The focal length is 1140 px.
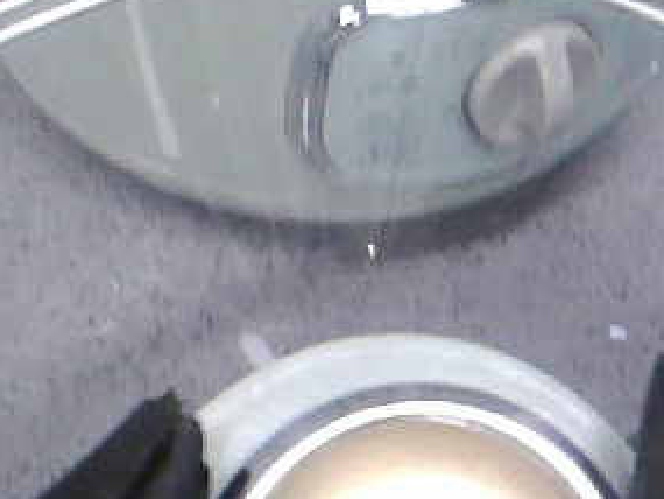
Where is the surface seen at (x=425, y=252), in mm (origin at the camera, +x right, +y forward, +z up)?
(31, 377, -1)

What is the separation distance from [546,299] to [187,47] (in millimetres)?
145

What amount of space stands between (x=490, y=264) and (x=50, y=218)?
0.473 feet

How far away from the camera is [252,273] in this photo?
37.2cm

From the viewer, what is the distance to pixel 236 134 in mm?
318

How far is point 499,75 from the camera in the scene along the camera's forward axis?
29.2cm

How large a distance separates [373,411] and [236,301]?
254mm

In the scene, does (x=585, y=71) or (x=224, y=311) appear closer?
(x=585, y=71)

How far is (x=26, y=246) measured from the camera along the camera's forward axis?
37.7 cm

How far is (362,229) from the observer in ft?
1.250

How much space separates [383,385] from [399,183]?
21.2 cm

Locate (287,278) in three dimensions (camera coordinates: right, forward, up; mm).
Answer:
(-14, 371, -9)

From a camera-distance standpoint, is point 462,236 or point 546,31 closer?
point 546,31

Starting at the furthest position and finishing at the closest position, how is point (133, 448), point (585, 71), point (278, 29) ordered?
1. point (585, 71)
2. point (278, 29)
3. point (133, 448)

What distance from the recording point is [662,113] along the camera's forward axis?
41.2 centimetres

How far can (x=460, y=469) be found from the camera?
0.111m

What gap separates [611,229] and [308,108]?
0.443 feet

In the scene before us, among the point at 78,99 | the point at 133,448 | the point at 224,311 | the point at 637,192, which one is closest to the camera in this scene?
the point at 133,448

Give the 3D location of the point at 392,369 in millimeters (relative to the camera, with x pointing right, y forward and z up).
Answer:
(7, 122, -13)

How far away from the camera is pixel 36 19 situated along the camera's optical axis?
0.604ft

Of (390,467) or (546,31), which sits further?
(546,31)

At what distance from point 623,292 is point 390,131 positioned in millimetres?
112

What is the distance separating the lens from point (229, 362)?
0.354 meters
